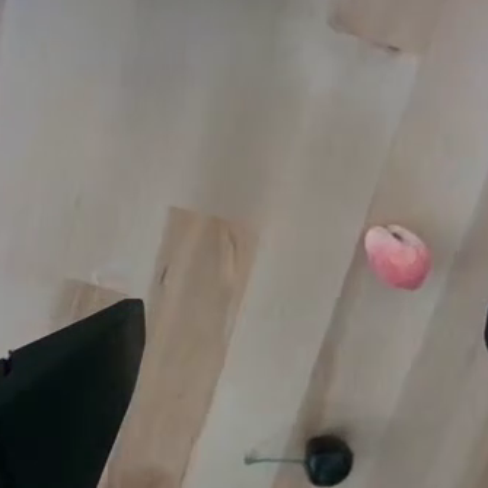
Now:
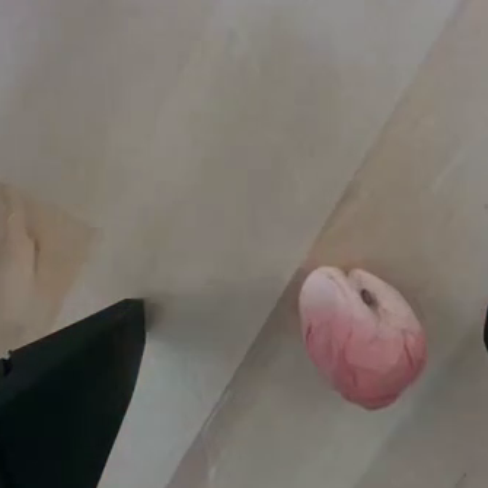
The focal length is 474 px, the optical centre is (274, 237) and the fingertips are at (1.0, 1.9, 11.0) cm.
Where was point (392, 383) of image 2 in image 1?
[416, 271]
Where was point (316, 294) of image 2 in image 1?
[372, 241]
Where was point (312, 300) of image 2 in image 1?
[371, 244]
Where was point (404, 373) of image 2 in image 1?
[421, 265]
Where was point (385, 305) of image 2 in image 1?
[405, 237]
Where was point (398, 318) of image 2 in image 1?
[413, 241]
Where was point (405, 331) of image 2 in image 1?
[417, 247]
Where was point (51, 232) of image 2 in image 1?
[240, 237]
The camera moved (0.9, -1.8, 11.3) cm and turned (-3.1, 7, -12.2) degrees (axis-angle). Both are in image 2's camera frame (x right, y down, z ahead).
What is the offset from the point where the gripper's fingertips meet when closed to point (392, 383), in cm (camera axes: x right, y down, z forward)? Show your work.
Same point in image 1: (416, 271)
Lens distortion: small
With the camera's turn undone = (416, 271) rotated by (3.1, -7, 12.2) degrees = (348, 267)
Parallax in y = 267 − 383 = -116 px
Pixels from centre = 267 − 237 = 30 px
Depth = (focal length × move down − pixels from centre × move ahead) ÷ parallax = (474 × (-1.8) − 30 × 11.3) ÷ (-116) = (-853.2 − 339) ÷ (-116) = -1192.2 ÷ (-116) = 10.3 cm
Right of the camera = (x − centre x) × depth ÷ focal length = (392 − 274) × 10.3 ÷ 474 = 2.6 cm
Down from the camera = (y − centre y) × depth ÷ focal length = (383 − 237) × 10.3 ÷ 474 = 3.2 cm
Offset = (right, down, depth) − fingertips = (2.6, 3.2, 10.3) − (1.0, 1.9, 11.0) = (1.6, 1.3, -0.7) cm
Between the fingers? yes
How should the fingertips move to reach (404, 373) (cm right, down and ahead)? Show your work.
Same point in image 1: (421, 265)
Lens distortion: small
With the camera's turn undone = (421, 265) rotated by (3.1, -7, 12.2) degrees = (353, 262)
Parallax in y = 262 − 373 = -111 px
Pixels from centre = 262 − 237 = 25 px
Depth = (focal length × move down − pixels from centre × move ahead) ÷ parallax = (474 × (-1.8) − 25 × 11.3) ÷ (-111) = (-853.2 − 282.5) ÷ (-111) = -1135.7 ÷ (-111) = 10.2 cm
Right of the camera = (x − centre x) × depth ÷ focal length = (404 − 274) × 10.2 ÷ 474 = 2.8 cm
Down from the camera = (y − centre y) × depth ÷ focal length = (373 − 237) × 10.2 ÷ 474 = 2.9 cm
Offset = (right, down, depth) − fingertips = (2.8, 2.9, 10.2) − (1.0, 1.9, 11.0) = (1.8, 1.0, -0.8) cm
Between the fingers? yes
